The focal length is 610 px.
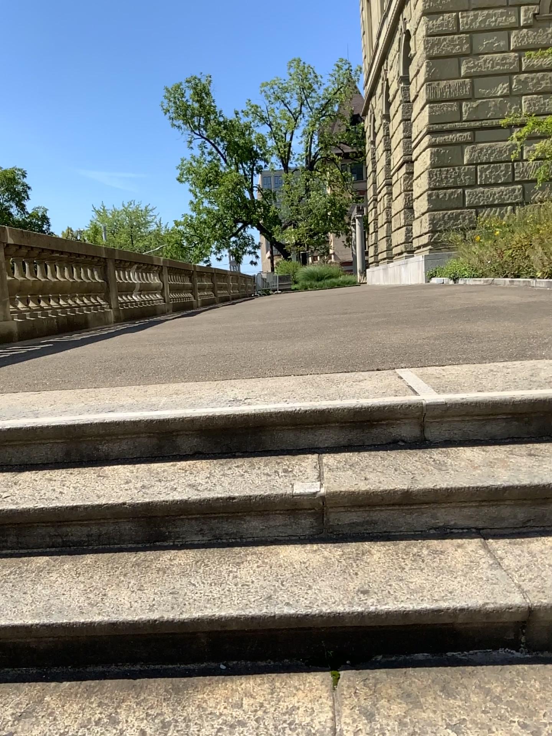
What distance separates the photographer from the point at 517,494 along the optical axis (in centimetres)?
156

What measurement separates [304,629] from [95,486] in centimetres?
71

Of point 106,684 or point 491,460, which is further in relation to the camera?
point 491,460

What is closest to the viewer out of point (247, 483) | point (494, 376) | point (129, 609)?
point (129, 609)

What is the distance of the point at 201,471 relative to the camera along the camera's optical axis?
5.67 ft

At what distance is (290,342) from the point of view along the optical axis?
3.20 m

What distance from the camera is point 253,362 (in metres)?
2.70

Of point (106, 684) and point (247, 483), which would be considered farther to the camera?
point (247, 483)

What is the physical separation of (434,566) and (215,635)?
0.52 m

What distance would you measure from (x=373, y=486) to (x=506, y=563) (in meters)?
0.35

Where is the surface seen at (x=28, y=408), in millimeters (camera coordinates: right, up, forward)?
(-812, -159, 2020)

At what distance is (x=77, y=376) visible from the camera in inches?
107

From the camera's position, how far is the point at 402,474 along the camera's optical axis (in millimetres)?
1640

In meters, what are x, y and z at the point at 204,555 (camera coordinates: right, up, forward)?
(-0.18, -0.49, 1.55)

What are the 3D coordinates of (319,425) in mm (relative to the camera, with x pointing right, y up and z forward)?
(137, -202, 1888)

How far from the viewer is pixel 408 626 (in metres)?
1.29

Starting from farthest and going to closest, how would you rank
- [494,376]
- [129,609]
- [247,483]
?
[494,376], [247,483], [129,609]

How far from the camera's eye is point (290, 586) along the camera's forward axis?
1358mm

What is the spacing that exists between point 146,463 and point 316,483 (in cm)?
54

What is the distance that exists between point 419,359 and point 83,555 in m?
1.51

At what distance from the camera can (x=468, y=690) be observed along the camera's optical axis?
1219mm

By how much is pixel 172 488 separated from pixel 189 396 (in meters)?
0.45

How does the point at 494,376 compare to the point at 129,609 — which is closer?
the point at 129,609
